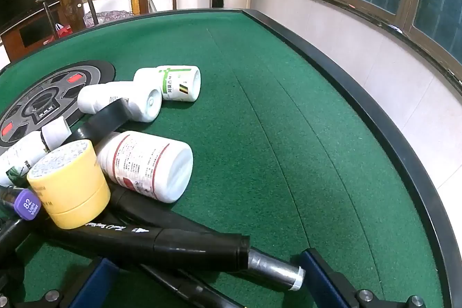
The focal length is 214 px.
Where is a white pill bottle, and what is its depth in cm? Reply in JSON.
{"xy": [148, 164], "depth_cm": 11.0}
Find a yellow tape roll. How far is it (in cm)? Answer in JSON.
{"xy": [71, 185], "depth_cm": 8.4}
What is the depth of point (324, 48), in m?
0.906
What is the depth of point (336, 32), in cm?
77.2
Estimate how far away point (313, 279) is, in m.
0.090
